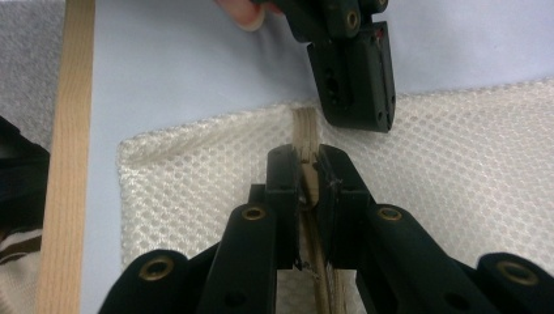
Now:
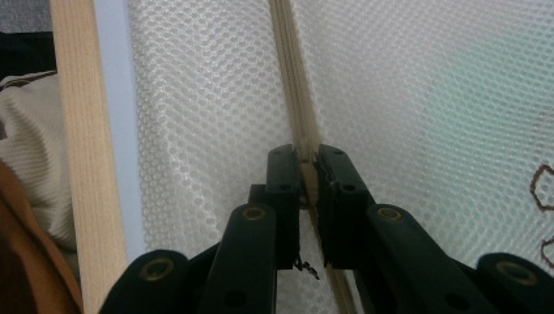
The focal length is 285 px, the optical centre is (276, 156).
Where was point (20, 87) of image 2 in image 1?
[14, 263]
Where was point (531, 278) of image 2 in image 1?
on the gripper
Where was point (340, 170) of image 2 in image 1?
on the gripper
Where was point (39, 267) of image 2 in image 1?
out of view
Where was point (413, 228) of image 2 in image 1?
on the gripper
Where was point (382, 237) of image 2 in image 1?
on the gripper
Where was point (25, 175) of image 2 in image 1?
out of view
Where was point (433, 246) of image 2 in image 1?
on the gripper
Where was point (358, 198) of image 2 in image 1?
on the gripper
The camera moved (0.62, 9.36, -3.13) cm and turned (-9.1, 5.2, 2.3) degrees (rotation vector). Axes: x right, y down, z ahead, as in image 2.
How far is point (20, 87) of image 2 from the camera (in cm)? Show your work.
In image 1: (14, 263)
Lens distortion: small
Without the rotation = (14, 263) rotated by (9.1, -5.2, -2.3) degrees = (-19, 232)
Disparity in y = 232 - 87 = 145 px
Pixels from centre = 232 - 156 = 76 px
Depth = (focal length * move down - pixels from centre * move ahead) / disparity = (285 * 9.36 - 76 * (-3.13)) / 145 = (2667.6 - (-237.88)) / 145 = 2905.48 / 145 = 20.0 cm
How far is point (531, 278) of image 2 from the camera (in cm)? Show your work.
In image 1: it moves with the camera, so can't triangulate
Depth ≈ 5.3 cm
